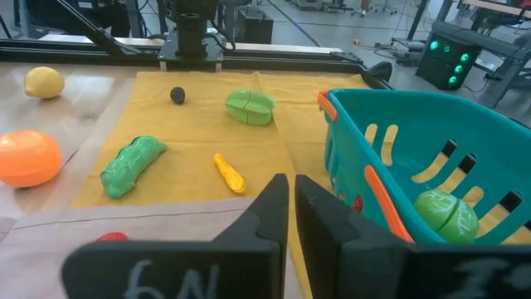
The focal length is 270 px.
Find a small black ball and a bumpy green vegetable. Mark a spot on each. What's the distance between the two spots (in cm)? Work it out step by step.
Small black ball: at (177, 95), depth ≈ 41.2 cm
Bumpy green vegetable: at (141, 153), depth ≈ 28.5 cm
Offset across the image ≈ 8.6 cm
Depth offset = 41.2 - 28.5 = 12.7 cm
Distance = √(offset across the image² + depth offset²) = √(8.6² + 12.7²) = 15.3 cm
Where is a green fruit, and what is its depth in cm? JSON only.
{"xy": [449, 215], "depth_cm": 23.3}
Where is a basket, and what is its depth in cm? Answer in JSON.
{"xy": [436, 120], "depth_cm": 30.4}
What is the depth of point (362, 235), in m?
0.06
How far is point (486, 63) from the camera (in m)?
2.83
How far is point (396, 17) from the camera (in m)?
4.38
